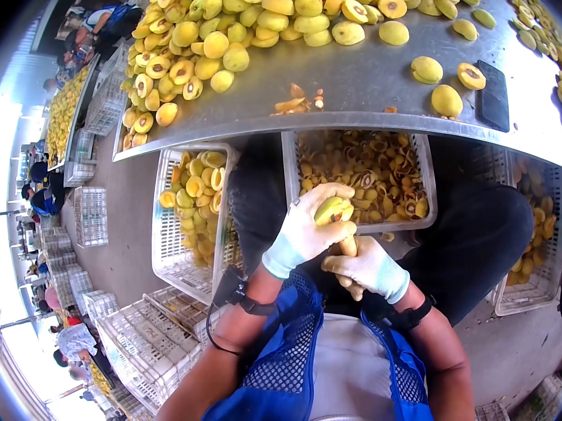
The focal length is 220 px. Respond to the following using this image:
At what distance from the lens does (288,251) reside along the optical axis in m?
0.292

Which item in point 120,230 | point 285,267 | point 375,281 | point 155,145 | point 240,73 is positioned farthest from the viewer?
point 120,230

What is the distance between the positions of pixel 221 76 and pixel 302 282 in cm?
49.0

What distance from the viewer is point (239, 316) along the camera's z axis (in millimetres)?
321

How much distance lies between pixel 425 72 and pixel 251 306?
516mm

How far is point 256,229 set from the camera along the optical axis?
496mm

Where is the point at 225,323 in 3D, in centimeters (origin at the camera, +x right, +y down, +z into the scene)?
(-9.7, 19.0, 32.2)

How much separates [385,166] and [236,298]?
0.473 m

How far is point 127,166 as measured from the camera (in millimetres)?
1268

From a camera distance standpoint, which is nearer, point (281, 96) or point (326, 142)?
point (281, 96)

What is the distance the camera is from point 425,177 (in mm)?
411

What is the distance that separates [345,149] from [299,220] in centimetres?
36.4

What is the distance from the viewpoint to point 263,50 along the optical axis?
16.49 inches

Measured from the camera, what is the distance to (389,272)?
0.871 feet

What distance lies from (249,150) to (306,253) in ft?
1.382

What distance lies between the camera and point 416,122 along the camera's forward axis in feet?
0.845

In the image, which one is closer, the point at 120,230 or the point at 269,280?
the point at 269,280

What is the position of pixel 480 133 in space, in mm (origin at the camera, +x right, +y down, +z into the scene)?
(311, -127, 213)

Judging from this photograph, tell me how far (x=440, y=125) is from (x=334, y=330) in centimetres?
35.7

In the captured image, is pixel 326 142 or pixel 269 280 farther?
pixel 326 142

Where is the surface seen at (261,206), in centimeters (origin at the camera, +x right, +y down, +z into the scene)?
(-4.5, -1.0, 49.4)

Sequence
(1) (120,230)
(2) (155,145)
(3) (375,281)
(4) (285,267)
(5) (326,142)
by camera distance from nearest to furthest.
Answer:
1. (3) (375,281)
2. (4) (285,267)
3. (2) (155,145)
4. (5) (326,142)
5. (1) (120,230)

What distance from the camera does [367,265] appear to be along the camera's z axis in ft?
0.907
